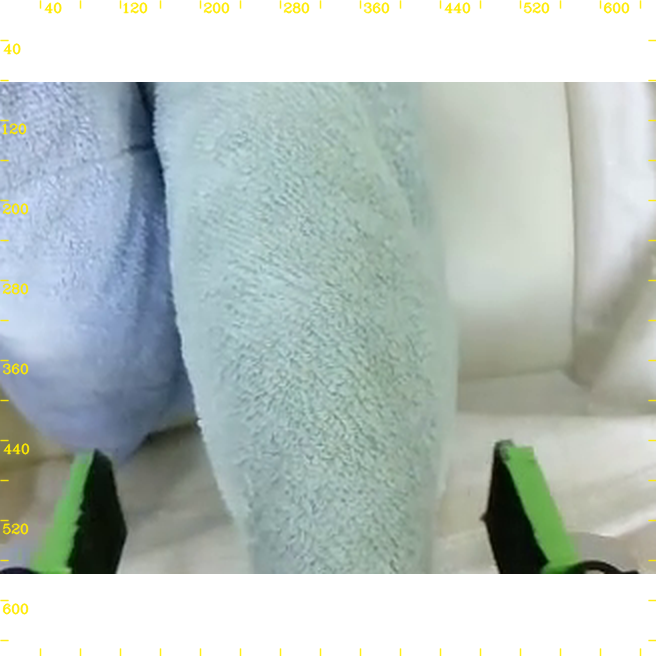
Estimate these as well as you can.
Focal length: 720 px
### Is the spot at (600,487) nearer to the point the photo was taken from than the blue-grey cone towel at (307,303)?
no

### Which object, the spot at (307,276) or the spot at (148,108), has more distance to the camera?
the spot at (148,108)

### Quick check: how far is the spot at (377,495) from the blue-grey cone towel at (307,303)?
approximately 1.6 inches

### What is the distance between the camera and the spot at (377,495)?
approximately 5.2 inches

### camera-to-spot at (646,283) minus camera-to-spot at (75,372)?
approximately 1.5 inches

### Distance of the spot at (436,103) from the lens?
approximately 10.6 inches

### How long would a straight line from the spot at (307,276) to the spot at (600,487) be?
approximately 5.0 inches

